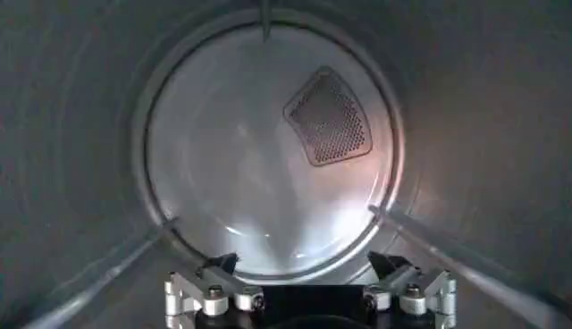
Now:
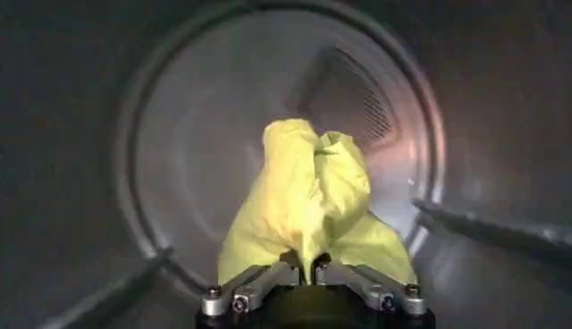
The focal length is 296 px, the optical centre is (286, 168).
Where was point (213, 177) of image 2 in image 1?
[212, 162]
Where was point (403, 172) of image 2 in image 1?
[368, 180]
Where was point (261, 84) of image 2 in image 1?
[262, 89]
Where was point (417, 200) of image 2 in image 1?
[375, 203]
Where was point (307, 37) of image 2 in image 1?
[306, 56]
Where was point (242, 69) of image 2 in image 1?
[248, 74]
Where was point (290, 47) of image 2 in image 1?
[291, 62]
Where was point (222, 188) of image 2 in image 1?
[218, 172]
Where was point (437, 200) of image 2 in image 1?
[390, 205]
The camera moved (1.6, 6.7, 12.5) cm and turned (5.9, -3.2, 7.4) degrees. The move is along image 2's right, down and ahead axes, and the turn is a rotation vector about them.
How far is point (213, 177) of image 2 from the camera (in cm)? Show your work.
Match in image 1: (212, 162)
Lens distortion: small
Corrected for the turn = (212, 162) rotated by (-5.9, 3.2, -7.4) degrees = (231, 201)
Disparity in y = 201 - 177 = 24 px
Pixels from centre = 201 - 168 = 33 px
Depth = (focal length * move down - pixels from centre * move ahead) / disparity = (296 * 6.7 - 33 * 12.5) / 24 = (1983.2 - 412.5) / 24 = 1570.7 / 24 = 65.4 cm
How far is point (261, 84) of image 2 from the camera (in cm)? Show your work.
Match in image 1: (262, 89)
Lens distortion: small
Corrected for the turn = (262, 89) rotated by (-5.9, 3.2, -7.4) degrees = (271, 124)
Disparity in y = 124 - 84 = 40 px
Pixels from centre = 124 - 168 = -44 px
Depth = (focal length * move down - pixels from centre * move ahead) / disparity = (296 * 6.7 - (-44) * 12.5) / 40 = (1983.2 - (-550)) / 40 = 2533.2 / 40 = 63.3 cm
